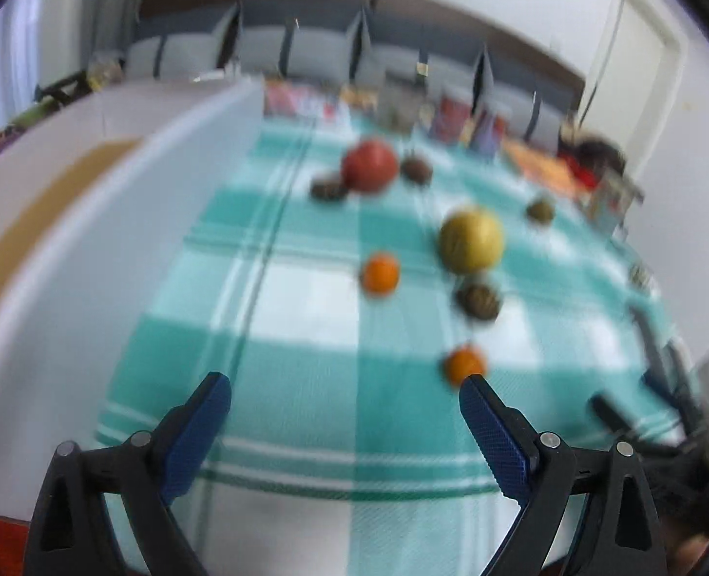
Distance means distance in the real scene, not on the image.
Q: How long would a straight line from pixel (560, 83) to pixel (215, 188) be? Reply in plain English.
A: approx 1812 mm
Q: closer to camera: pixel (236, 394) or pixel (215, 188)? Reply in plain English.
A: Pixel (236, 394) is nearer the lens.
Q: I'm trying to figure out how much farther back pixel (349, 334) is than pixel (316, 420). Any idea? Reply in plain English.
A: 46 mm farther.
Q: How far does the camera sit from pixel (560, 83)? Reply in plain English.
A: The camera is 1063 mm from pixel (560, 83).
